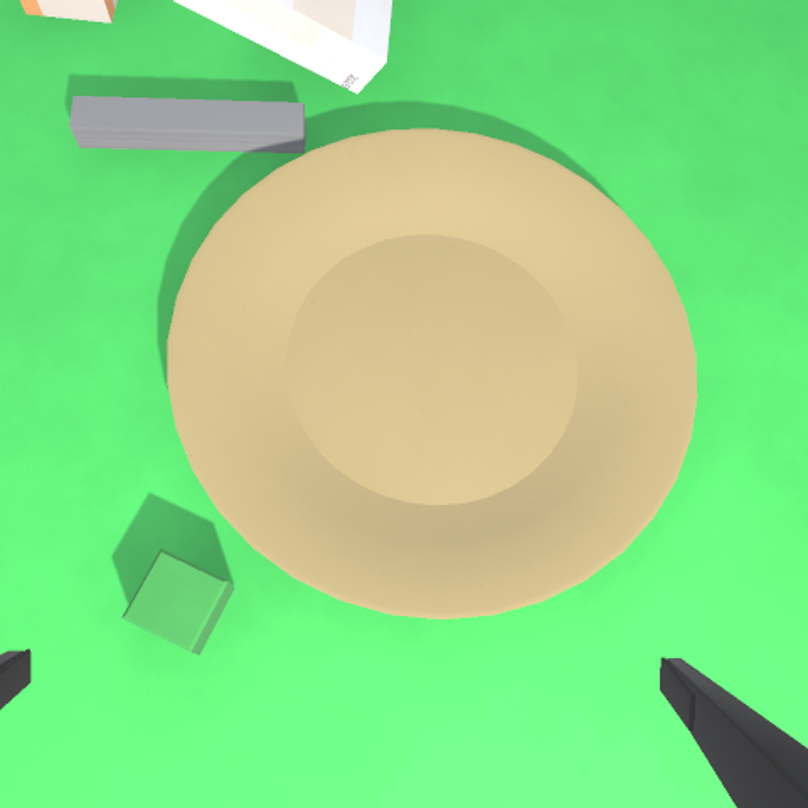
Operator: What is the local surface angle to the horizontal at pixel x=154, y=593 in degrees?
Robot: 0 deg
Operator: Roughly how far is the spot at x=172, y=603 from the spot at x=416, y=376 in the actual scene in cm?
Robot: 15.7 centimetres
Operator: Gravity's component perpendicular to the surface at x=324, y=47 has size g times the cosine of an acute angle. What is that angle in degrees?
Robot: 90 deg
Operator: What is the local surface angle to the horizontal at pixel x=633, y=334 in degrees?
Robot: 21 deg
